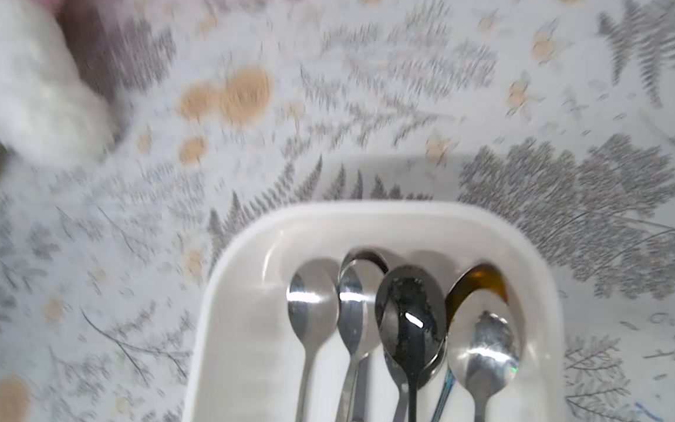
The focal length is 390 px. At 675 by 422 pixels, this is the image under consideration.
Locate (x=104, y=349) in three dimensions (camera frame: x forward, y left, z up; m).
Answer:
(0.292, 0.155, -0.089)

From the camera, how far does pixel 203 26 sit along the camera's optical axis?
0.350 meters

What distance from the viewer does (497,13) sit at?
10.27 inches

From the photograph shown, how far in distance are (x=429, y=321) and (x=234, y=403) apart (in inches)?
4.16

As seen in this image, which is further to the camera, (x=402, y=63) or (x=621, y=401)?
(x=402, y=63)

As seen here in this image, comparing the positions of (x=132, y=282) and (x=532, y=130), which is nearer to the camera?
(x=532, y=130)

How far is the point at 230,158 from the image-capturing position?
0.302 meters

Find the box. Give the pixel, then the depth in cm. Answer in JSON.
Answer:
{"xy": [238, 378], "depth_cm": 20.7}

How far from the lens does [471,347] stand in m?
0.183

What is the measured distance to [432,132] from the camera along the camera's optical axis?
25.3 centimetres

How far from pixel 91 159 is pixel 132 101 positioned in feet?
0.174

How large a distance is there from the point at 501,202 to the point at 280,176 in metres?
0.148

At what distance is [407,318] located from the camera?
0.647ft

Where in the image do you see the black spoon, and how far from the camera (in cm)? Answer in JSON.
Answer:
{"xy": [413, 318], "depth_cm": 19.5}

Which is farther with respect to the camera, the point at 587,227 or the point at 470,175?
the point at 470,175

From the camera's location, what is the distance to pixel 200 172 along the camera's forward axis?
30.8 centimetres

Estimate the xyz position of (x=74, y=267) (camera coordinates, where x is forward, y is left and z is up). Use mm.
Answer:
(322, 188, -41)

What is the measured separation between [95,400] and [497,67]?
0.334m

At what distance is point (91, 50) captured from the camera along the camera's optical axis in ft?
1.268
